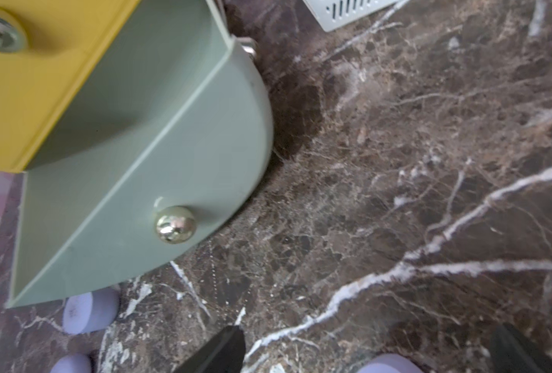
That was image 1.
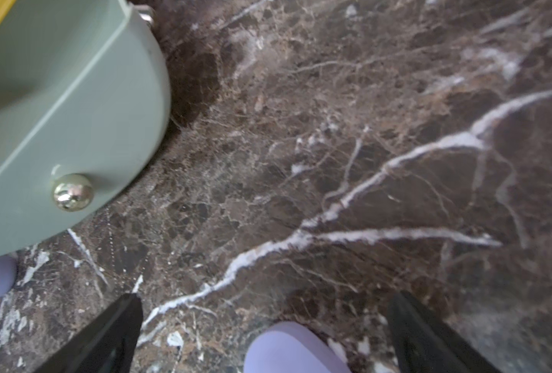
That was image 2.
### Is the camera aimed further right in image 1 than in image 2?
no

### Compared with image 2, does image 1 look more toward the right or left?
left

